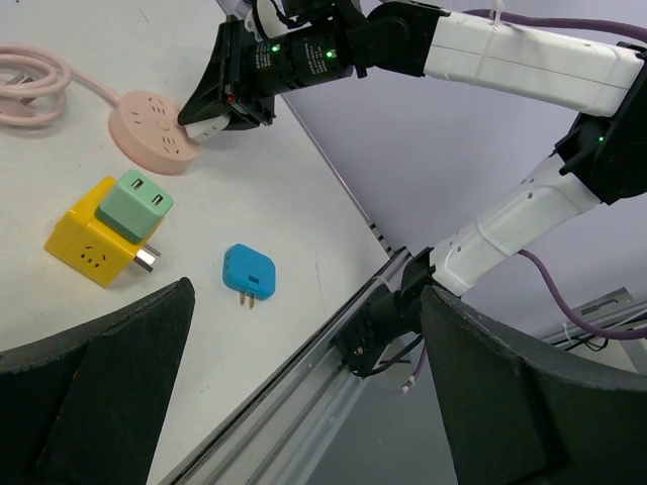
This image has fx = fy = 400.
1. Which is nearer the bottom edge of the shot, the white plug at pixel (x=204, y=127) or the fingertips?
The fingertips
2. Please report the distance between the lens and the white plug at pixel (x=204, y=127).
0.457 m
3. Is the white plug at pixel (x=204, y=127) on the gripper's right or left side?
Left
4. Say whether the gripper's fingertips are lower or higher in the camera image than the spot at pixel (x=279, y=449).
Higher
